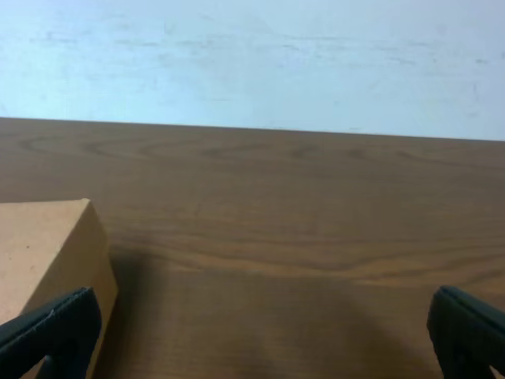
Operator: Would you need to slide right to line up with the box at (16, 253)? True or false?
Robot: false
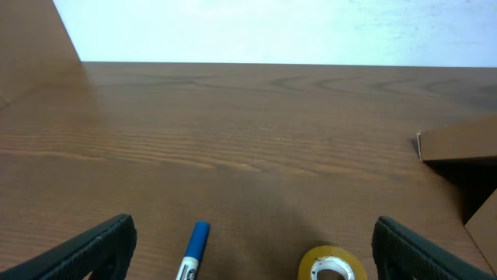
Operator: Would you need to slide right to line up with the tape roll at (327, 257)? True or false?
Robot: true
